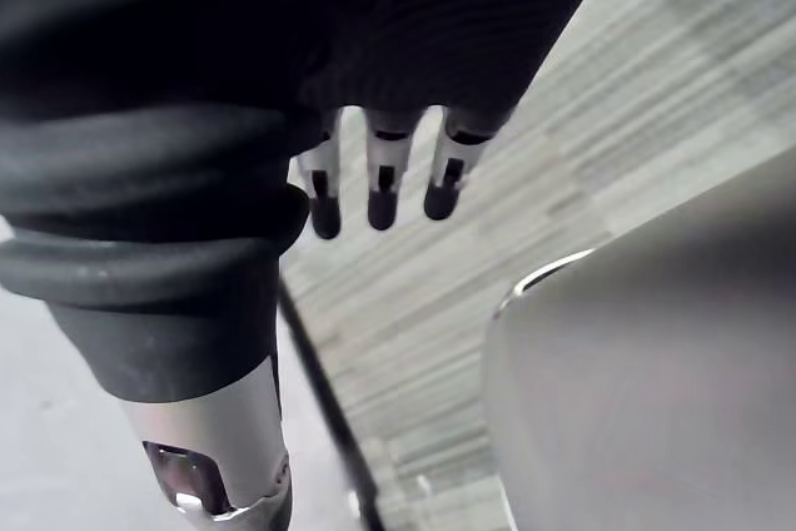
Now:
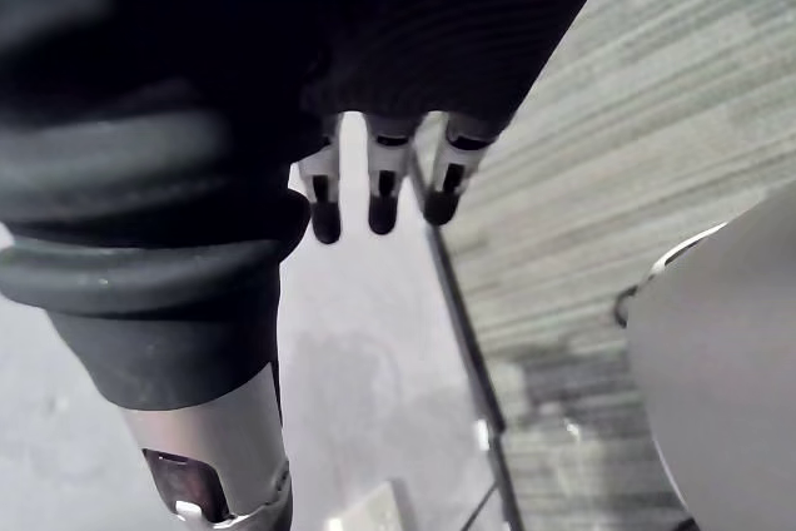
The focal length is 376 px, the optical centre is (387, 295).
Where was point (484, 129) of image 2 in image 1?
on the gripper
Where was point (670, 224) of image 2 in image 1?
[458, 309]
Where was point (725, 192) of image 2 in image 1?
[488, 281]
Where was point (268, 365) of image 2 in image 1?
on the gripper
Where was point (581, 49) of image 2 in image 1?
hidden
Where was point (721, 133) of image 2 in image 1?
[477, 238]
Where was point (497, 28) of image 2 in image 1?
on the gripper
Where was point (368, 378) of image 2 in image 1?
hidden
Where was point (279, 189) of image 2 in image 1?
on the gripper
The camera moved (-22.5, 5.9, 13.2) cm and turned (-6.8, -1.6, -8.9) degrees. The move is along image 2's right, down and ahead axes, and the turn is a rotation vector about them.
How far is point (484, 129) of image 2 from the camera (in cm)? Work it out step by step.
In image 1: it moves with the camera, so can't triangulate
Depth ≈ 8.6 cm
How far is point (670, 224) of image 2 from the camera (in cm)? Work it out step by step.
In image 1: (458, 309)
Lens distortion: small
With the camera's turn undone = (458, 309) rotated by (6.8, 1.6, 8.9) degrees = (469, 276)
Disparity in x = 469 − 670 = -201 px
Pixels from centre = 469 − 387 = 82 px
Depth = (focal length × move right − pixels from centre × move ahead) ÷ disparity = (376 × (-22.5) − 82 × 13.2) ÷ (-201) = (-8460 − 1082.4) ÷ (-201) = -9542.4 ÷ (-201) = 47.5 cm
